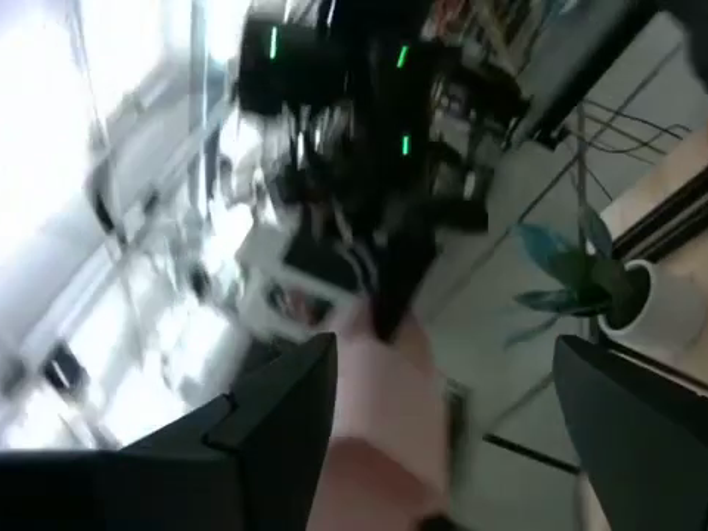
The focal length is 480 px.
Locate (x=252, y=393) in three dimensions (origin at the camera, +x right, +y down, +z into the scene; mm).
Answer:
(-16, 20, 77)

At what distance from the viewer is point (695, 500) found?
0.058 meters

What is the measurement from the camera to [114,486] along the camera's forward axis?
3.8 cm

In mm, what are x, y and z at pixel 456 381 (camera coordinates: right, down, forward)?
(701, 789, 3191)

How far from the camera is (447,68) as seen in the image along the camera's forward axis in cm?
29.2

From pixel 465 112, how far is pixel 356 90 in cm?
7.5

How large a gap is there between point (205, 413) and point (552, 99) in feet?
3.168

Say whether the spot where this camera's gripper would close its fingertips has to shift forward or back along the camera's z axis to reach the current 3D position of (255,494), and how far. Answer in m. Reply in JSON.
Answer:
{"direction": "back", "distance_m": 0.045}

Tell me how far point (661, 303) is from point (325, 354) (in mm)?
532

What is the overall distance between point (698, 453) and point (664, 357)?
0.586 m

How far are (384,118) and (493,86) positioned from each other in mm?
82

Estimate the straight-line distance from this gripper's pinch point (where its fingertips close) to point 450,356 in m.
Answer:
3.499

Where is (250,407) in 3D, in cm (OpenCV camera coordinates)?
(-1.5, 2.1, 7.1)

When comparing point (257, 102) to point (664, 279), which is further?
point (664, 279)

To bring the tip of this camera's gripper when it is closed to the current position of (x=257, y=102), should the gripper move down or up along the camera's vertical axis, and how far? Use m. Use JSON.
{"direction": "up", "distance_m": 0.117}

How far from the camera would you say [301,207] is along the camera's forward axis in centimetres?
29.7

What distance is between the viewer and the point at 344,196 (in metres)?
0.293

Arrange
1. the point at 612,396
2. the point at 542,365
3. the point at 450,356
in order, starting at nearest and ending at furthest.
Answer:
the point at 612,396 → the point at 542,365 → the point at 450,356

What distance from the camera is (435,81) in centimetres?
29.0

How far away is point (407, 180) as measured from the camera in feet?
0.961

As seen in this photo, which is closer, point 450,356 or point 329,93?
point 329,93

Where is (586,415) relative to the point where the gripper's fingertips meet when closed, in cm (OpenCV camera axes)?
(2.2, 0.8, -2.2)

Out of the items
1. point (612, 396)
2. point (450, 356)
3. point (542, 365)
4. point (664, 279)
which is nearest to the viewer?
point (612, 396)

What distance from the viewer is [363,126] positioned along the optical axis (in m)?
0.289

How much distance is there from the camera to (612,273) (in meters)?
0.496

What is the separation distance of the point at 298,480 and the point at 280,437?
0.044 ft

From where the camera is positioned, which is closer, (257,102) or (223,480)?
(223,480)
